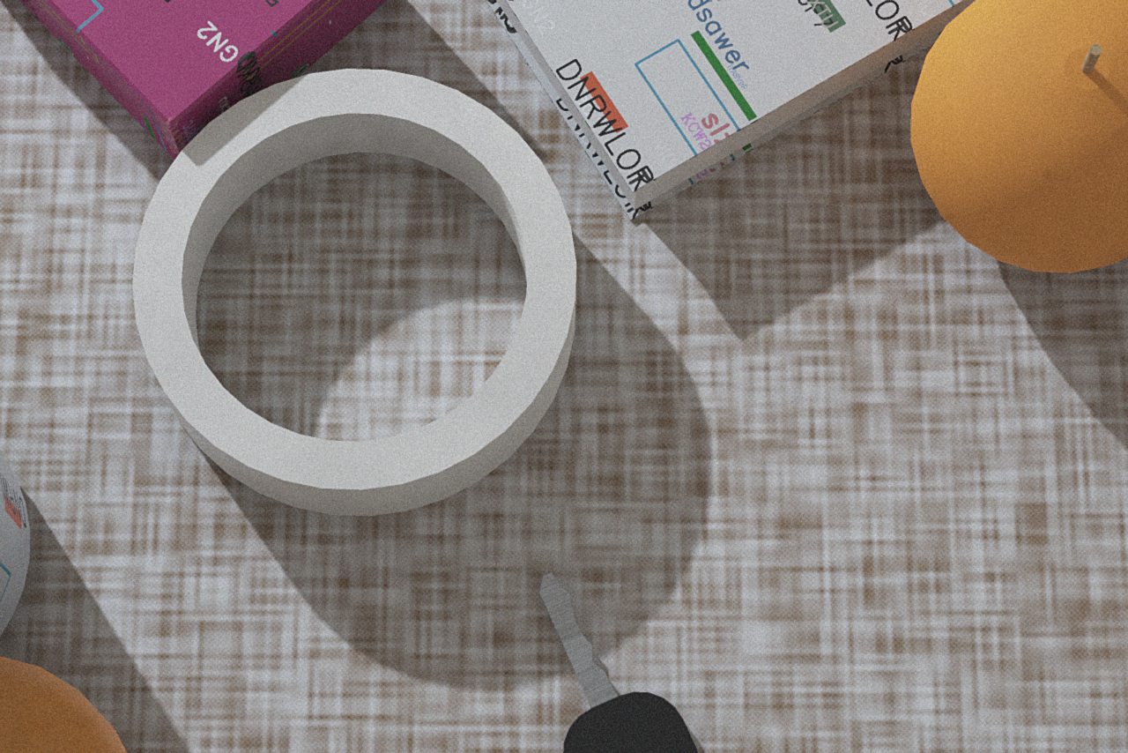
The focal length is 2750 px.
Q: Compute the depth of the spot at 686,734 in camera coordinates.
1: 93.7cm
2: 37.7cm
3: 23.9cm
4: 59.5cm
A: 4
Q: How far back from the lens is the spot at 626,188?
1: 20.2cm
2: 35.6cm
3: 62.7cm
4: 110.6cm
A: 3
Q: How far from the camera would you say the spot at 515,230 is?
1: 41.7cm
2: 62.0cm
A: 2
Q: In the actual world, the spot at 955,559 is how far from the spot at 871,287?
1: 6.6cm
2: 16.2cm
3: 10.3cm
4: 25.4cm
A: 1
